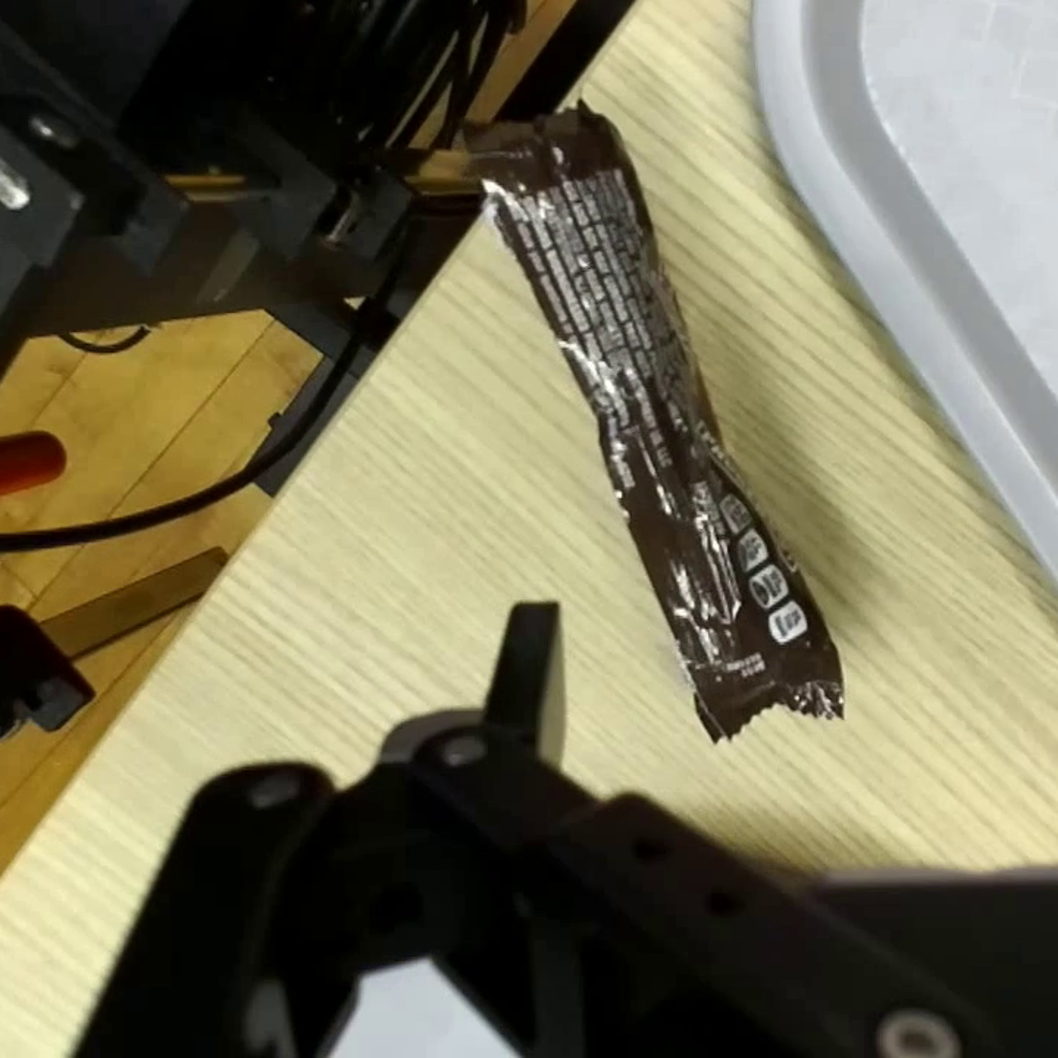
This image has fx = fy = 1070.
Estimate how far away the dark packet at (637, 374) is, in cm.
21.6
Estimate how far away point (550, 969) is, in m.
0.096
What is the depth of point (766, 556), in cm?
21.7
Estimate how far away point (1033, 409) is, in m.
0.218
